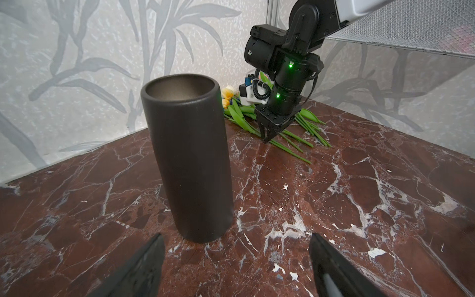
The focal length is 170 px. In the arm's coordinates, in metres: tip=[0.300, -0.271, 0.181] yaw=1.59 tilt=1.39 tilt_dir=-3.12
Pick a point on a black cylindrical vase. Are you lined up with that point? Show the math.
Black cylindrical vase: at (192, 165)
Where the gripper would land if lowered straight down: below the image
Gap right in the image ≈ -0.042 m
Gap up in the image ≈ 0.079 m
Image right, in the arm's axes = (cos(yaw), sin(yaw)) = (cos(1.59), sin(1.59)) = (-0.019, 1.000)
Image up, in the arm's axes = (-sin(yaw), cos(yaw)) = (-1.000, -0.019)
Move = gap right × image right + gap up × image up = -0.042 × (-0.019, 1.000) + 0.079 × (-1.000, -0.019) = (-0.078, -0.044) m
New position = tip + move = (0.300, -0.271) + (-0.078, -0.044) = (0.222, -0.315) m
Distance to move = √((-0.078)² + (-0.044)²) = 0.090 m
Lined up (within 0.02 m)? 0.090 ≥ 0.02, so no
